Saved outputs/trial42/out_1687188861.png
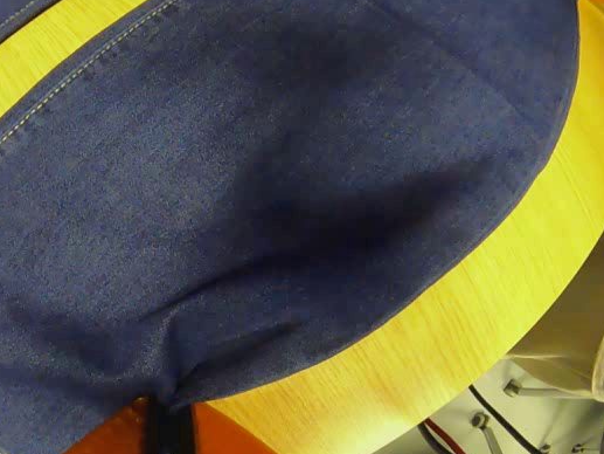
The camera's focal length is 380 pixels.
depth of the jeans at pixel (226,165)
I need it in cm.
12.4
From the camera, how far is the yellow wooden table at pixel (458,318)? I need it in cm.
14.0
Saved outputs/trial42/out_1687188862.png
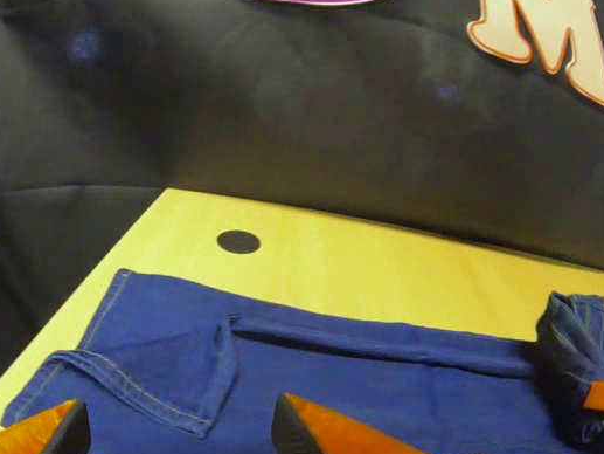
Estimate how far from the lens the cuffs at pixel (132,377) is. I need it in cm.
23.2
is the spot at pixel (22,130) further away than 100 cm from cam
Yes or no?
no
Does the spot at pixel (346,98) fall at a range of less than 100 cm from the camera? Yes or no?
yes
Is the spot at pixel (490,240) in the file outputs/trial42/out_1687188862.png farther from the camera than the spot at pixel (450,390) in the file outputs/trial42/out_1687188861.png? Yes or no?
yes
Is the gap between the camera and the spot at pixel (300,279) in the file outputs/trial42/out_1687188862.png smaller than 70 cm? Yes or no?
yes
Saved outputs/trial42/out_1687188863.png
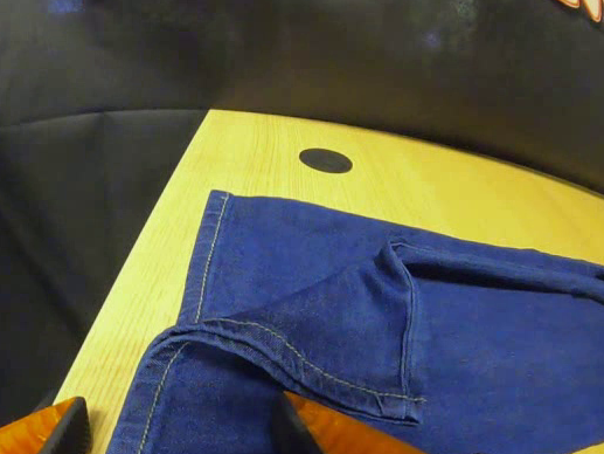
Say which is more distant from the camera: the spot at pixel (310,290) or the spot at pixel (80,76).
spot at pixel (80,76)
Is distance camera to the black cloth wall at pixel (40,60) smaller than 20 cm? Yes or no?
no
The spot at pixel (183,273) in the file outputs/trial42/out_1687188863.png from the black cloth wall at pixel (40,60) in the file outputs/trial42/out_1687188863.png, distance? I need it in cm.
39.6
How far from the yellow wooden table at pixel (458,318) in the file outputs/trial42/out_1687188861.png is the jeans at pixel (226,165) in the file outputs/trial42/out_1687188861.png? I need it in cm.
11.2
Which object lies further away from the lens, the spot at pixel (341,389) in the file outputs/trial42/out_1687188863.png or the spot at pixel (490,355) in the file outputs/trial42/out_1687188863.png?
spot at pixel (490,355) in the file outputs/trial42/out_1687188863.png
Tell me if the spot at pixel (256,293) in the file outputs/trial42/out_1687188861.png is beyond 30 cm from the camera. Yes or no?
no
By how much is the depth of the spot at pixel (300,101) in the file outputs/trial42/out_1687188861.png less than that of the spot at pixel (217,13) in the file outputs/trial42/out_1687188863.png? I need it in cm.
23.1
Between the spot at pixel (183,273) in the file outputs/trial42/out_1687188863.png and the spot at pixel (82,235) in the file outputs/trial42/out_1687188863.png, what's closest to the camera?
spot at pixel (183,273) in the file outputs/trial42/out_1687188863.png
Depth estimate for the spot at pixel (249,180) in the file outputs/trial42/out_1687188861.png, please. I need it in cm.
12.6
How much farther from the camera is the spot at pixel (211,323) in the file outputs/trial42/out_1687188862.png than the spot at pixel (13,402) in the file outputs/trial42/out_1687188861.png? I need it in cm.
20.6
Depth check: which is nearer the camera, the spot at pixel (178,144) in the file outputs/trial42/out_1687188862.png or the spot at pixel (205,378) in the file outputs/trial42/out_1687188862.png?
spot at pixel (205,378) in the file outputs/trial42/out_1687188862.png
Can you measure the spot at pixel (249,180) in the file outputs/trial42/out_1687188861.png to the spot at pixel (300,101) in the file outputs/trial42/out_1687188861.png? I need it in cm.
4.0
